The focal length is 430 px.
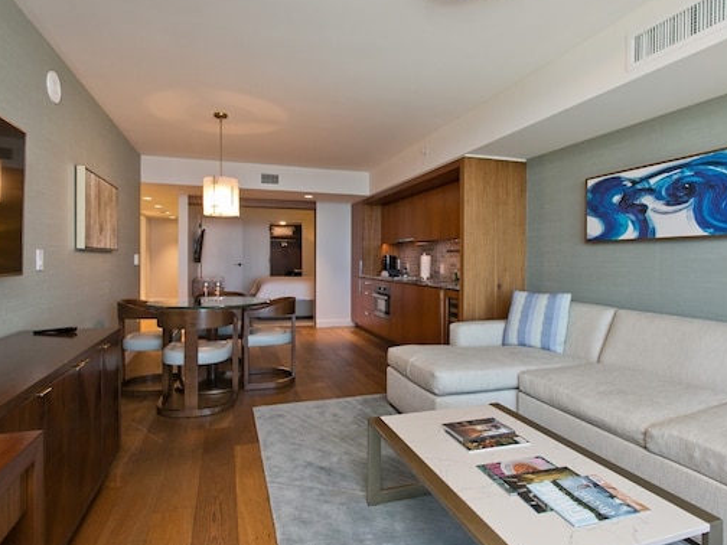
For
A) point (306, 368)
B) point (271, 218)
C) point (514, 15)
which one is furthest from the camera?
point (271, 218)

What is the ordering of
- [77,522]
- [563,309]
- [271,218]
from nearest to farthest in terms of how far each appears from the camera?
[77,522] → [563,309] → [271,218]

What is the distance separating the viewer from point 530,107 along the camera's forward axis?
3.01 metres

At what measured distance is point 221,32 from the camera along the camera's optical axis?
8.00 feet

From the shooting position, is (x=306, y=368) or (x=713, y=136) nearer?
(x=713, y=136)

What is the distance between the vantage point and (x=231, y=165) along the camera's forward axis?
5.69 meters

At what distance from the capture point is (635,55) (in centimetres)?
221

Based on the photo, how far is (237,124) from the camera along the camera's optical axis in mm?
4091

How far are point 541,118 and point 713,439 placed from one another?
7.02ft

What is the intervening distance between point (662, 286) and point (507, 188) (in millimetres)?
1662

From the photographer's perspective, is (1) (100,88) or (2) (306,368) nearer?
(1) (100,88)

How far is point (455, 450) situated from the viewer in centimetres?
173

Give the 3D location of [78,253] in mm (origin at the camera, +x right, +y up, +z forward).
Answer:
(-1979, 139, 3048)

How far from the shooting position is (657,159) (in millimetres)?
2885

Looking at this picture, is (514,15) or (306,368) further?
(306,368)

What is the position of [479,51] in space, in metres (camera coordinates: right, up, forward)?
(0.73, 1.39, 2.64)

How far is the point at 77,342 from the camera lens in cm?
202

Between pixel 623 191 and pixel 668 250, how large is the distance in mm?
553

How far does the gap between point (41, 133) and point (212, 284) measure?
18.1 ft

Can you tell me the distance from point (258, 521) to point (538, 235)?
3312 millimetres

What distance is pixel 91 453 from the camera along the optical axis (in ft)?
6.56

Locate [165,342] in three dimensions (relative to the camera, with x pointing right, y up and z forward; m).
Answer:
(-1.67, -0.59, 3.69)

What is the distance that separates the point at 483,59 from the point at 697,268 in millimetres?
1905
